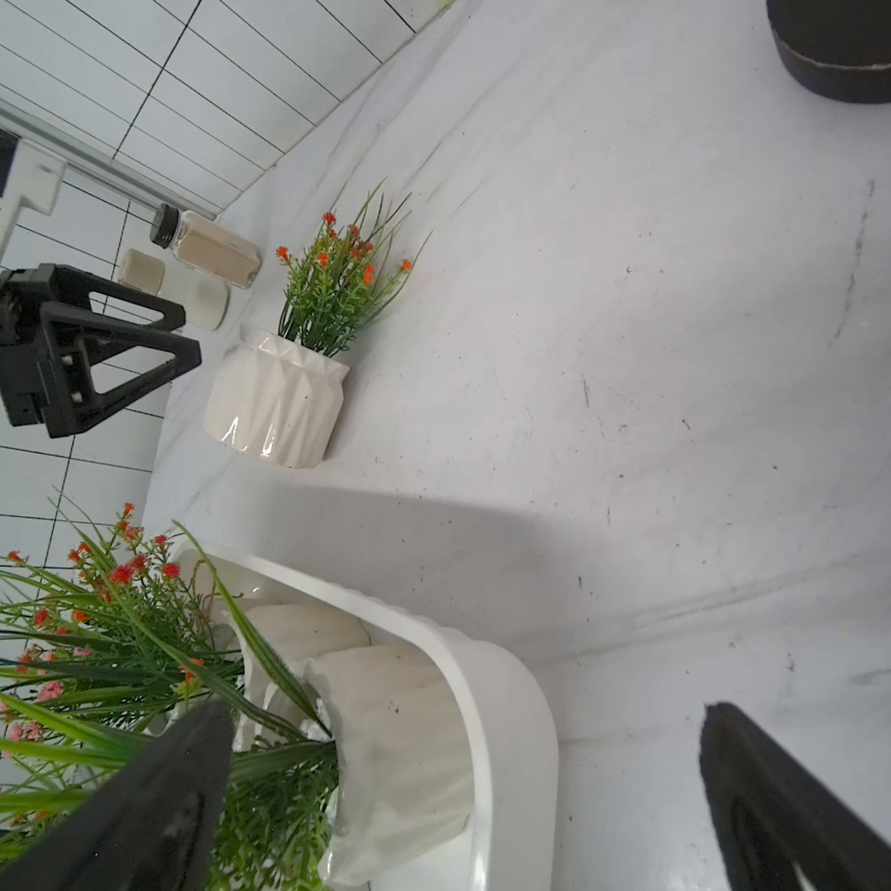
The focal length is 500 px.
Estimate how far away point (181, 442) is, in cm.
67.8
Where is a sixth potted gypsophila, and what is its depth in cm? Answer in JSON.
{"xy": [278, 397], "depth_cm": 36.8}
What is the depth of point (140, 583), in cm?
27.9
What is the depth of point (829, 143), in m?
0.195
